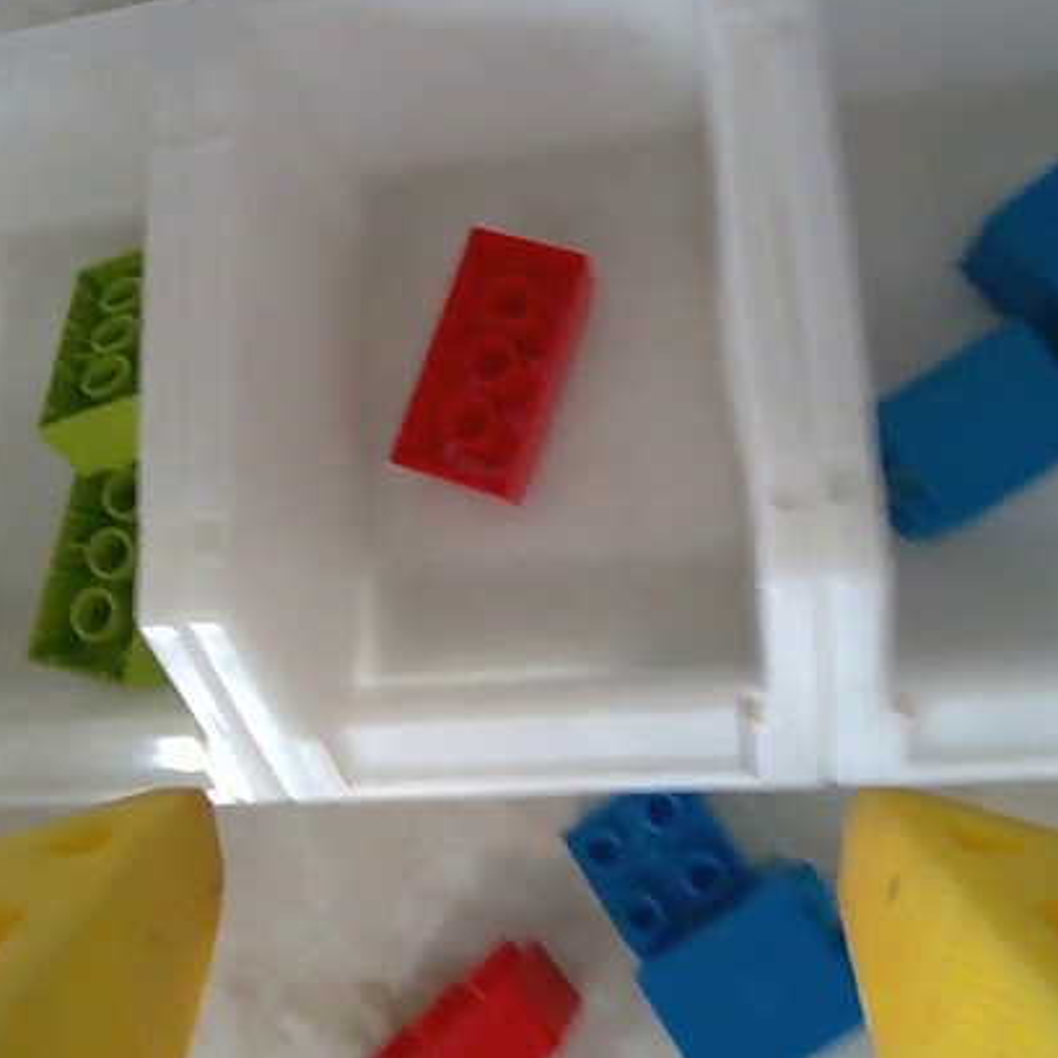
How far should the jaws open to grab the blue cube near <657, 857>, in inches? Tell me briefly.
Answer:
Best guess: 1.2 inches.
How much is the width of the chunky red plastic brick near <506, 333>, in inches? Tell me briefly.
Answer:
I'd estimate 1.3 inches.
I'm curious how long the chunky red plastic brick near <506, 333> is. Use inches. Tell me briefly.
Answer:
I'd put the chunky red plastic brick near <506, 333> at 2.5 inches.
